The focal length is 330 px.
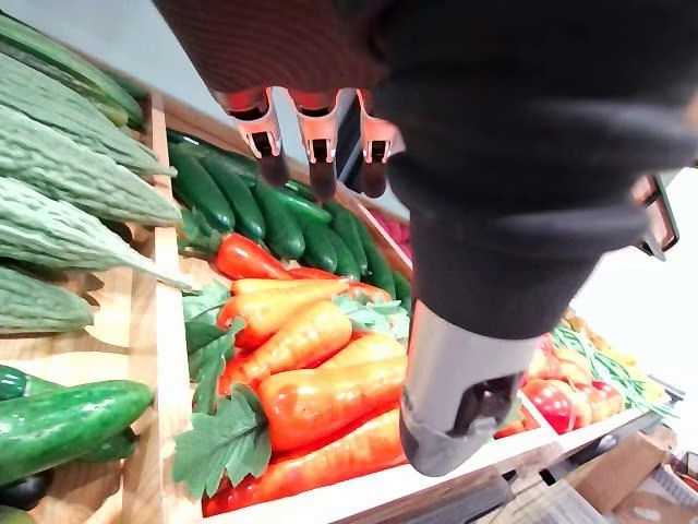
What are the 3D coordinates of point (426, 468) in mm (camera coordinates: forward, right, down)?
(101, 20, 60)

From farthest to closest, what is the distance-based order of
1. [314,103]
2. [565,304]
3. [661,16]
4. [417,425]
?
[314,103]
[417,425]
[565,304]
[661,16]

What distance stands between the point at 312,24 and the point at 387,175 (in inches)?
1.23

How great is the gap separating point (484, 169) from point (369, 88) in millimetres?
32

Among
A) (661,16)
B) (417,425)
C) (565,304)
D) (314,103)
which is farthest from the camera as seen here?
(314,103)

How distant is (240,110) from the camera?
0.125 metres

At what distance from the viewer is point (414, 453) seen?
98 mm

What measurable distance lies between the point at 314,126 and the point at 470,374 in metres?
0.129

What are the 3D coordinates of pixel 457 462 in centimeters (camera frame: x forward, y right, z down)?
(9.7, 2.9, 5.6)

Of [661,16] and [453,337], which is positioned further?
[453,337]

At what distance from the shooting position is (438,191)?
0.197ft

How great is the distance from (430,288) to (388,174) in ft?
0.094

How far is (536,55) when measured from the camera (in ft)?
0.153

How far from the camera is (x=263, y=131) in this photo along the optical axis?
13.9cm

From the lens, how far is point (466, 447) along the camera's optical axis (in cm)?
9.1

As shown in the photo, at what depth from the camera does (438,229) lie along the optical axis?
67 mm

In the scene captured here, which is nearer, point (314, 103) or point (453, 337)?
point (453, 337)

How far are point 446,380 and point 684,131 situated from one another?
0.211 ft

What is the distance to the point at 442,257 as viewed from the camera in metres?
0.072

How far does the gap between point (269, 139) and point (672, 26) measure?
13.7 centimetres

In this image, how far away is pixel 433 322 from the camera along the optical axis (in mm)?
81

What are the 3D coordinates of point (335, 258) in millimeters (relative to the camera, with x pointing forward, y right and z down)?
(471, -35, -19)
